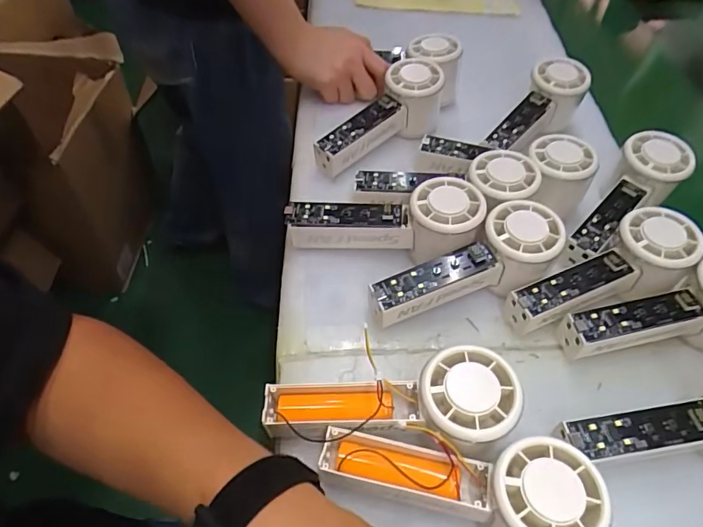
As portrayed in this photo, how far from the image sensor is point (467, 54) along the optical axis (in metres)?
0.782

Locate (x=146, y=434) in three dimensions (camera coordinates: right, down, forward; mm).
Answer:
(-114, 95, 270)

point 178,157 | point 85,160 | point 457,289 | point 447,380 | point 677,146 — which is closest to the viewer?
point 447,380

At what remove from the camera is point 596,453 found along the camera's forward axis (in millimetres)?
289

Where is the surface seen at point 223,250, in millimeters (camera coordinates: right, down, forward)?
(-342, -34, 1288)

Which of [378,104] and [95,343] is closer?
[95,343]

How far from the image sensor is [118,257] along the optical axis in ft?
4.254

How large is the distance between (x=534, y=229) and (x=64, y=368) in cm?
32.9

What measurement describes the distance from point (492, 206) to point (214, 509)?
0.919 ft

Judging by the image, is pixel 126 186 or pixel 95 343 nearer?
pixel 95 343

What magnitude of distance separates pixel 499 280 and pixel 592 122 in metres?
0.279

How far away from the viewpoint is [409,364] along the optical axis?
1.149 feet

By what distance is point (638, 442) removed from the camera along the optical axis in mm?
291

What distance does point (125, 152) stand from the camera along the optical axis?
1189 mm

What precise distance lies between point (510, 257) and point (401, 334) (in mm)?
98

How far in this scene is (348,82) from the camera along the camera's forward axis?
52.1 centimetres

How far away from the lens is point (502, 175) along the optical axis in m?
0.393

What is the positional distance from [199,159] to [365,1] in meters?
0.495

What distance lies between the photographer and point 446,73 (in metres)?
0.507

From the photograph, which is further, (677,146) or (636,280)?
(677,146)

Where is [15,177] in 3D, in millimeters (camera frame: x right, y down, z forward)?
(-597, -153, 858)

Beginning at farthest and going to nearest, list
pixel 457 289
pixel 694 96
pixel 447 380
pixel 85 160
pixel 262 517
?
pixel 694 96 → pixel 85 160 → pixel 457 289 → pixel 447 380 → pixel 262 517

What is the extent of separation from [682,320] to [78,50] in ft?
4.168
